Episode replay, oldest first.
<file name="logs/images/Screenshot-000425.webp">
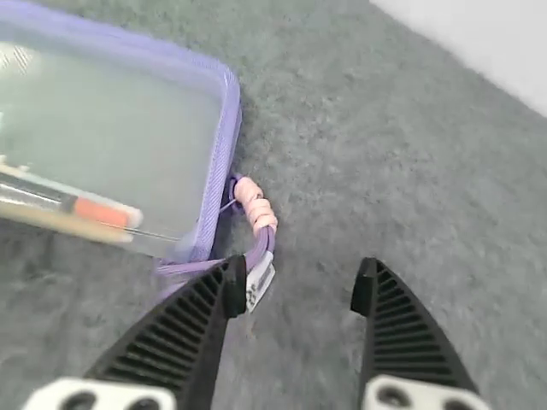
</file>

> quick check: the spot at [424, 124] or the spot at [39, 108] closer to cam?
spot at [39, 108]
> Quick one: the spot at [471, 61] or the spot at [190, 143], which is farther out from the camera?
spot at [471, 61]
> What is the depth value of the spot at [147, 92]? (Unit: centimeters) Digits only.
25.1
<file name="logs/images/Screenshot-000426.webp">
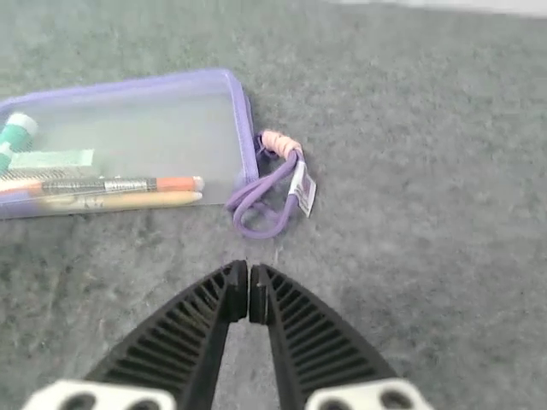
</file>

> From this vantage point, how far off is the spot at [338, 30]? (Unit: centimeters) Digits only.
41.7
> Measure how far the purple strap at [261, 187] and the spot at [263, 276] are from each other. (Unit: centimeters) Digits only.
15.7
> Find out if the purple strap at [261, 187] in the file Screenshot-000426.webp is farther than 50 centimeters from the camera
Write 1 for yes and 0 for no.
0
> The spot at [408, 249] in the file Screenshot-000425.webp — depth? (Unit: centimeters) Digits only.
28.2
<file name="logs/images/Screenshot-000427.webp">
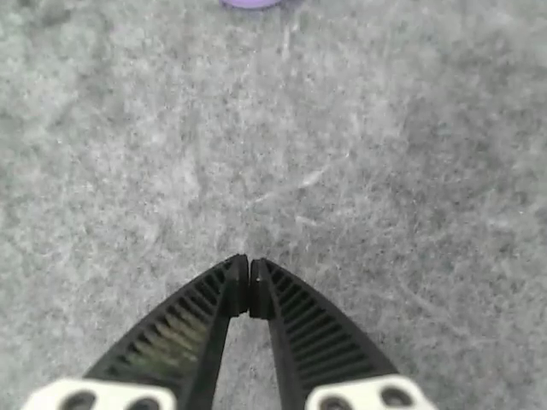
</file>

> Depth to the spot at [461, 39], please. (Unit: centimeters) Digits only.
14.5
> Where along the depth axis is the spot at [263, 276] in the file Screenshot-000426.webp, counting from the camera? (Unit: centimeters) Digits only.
11.7
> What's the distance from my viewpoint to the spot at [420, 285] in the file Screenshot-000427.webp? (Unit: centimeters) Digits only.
13.6
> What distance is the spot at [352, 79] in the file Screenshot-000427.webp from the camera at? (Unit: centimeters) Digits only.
14.3
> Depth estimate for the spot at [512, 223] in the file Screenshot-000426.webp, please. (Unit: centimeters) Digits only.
28.7
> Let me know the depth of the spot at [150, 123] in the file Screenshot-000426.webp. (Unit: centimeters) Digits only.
33.2
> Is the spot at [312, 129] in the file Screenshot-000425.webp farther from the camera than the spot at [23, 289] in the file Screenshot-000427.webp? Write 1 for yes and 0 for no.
1
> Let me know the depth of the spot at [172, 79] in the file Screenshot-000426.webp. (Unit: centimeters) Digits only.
36.3
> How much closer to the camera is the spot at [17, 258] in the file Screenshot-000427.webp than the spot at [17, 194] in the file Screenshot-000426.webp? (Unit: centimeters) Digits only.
12.4
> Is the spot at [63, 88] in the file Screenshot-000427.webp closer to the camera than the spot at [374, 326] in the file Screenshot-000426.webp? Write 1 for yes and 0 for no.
1
